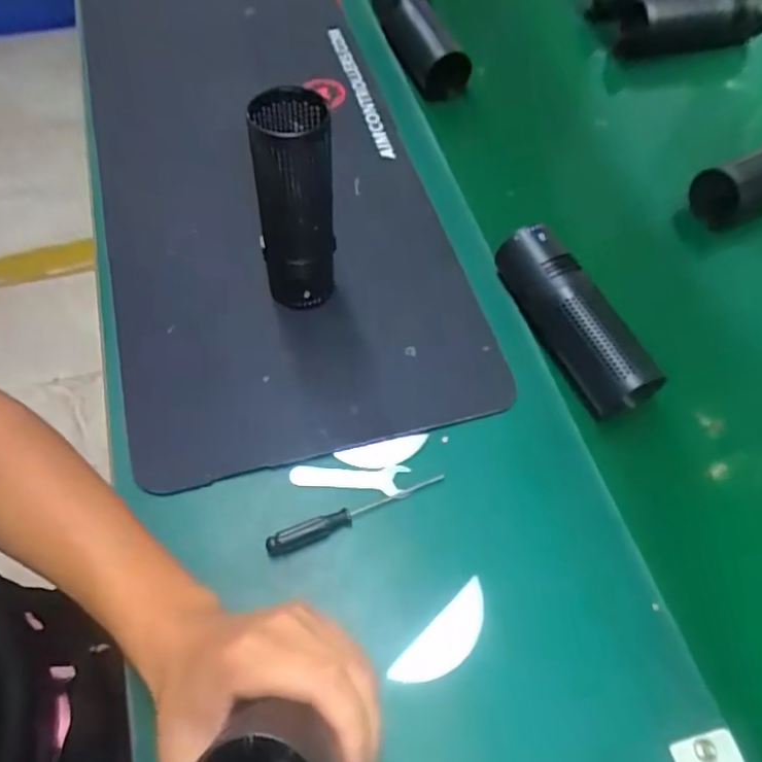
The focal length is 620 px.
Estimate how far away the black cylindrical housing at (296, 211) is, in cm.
44.9
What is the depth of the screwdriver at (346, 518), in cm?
42.8
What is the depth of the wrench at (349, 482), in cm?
45.0
